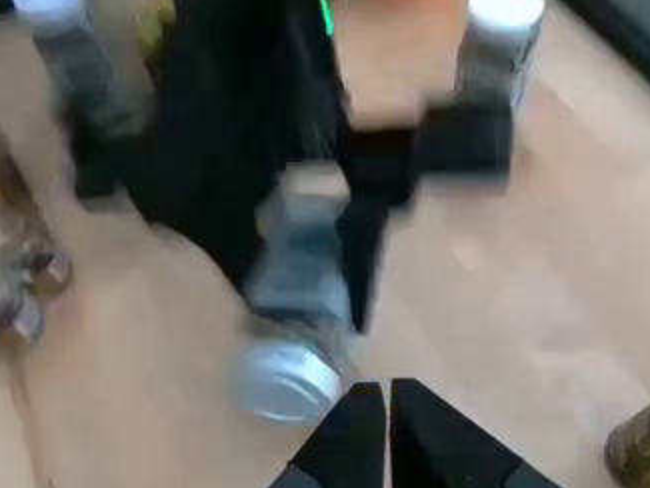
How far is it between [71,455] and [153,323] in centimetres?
9.3

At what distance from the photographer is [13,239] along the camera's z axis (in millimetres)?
389

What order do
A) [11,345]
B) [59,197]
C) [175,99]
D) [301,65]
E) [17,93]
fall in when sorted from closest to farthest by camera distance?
[175,99] → [301,65] → [11,345] → [59,197] → [17,93]

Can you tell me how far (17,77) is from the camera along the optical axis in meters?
0.56

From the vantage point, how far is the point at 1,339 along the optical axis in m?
0.41

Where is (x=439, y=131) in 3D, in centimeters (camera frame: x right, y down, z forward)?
(4.1, -4.0, 23.6)

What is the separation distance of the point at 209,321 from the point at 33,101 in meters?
0.27

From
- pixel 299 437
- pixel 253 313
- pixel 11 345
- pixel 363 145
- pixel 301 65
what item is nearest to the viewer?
pixel 301 65

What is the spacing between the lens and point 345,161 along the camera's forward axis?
25.7 centimetres

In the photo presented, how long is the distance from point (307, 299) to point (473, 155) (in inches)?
3.51

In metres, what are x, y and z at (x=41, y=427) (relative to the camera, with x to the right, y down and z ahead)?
(-0.171, 0.110, 0.380)

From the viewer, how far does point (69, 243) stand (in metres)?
0.46

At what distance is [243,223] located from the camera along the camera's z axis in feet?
0.85

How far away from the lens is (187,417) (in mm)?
376

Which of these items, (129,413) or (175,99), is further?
(129,413)

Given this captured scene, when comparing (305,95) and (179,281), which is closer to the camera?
(305,95)

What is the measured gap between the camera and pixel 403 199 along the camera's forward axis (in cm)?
25.0

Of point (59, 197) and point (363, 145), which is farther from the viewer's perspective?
point (59, 197)

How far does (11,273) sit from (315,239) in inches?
8.80

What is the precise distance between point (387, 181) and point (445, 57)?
12.33 inches

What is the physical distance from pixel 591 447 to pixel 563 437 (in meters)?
0.01

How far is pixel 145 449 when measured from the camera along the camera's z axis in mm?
367

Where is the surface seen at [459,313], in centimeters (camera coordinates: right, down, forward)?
(8.3, 4.3, 40.1)
